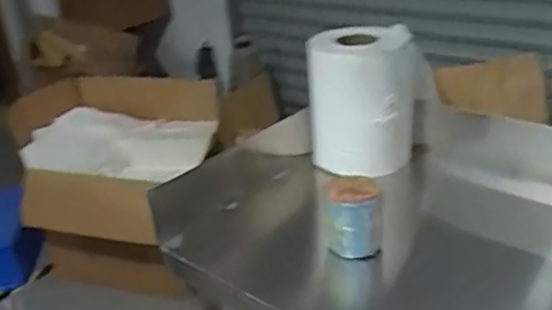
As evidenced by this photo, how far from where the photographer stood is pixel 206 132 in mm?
2287

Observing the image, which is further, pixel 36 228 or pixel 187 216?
pixel 36 228

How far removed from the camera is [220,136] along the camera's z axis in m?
2.021

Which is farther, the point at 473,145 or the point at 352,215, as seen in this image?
the point at 473,145

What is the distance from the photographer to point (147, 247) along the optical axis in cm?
211.7

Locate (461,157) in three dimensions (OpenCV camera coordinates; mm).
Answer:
(338, 4, 1063)

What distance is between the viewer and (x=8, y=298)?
7.464ft

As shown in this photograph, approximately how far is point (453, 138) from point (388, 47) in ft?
0.760

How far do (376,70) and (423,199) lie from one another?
303 millimetres

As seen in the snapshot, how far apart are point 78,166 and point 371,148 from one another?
1632 mm

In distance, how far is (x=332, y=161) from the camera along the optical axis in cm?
108.3

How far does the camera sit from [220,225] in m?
1.047

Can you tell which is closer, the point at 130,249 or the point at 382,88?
the point at 382,88

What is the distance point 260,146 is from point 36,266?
64.72 inches

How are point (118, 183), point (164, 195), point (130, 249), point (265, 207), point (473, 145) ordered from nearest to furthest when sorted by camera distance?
1. point (164, 195)
2. point (473, 145)
3. point (265, 207)
4. point (118, 183)
5. point (130, 249)

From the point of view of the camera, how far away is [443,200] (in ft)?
3.634

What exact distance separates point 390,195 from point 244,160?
0.929ft

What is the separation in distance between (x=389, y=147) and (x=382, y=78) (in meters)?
0.161

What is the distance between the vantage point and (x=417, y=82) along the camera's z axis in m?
1.019

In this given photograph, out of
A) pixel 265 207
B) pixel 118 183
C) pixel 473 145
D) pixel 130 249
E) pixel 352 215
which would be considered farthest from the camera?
pixel 130 249

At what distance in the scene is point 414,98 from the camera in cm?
103.8

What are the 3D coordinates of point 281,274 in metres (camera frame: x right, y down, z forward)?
(0.013, 0.272, 1.330)

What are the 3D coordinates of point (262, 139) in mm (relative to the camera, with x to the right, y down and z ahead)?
(-25, -28, 1052)
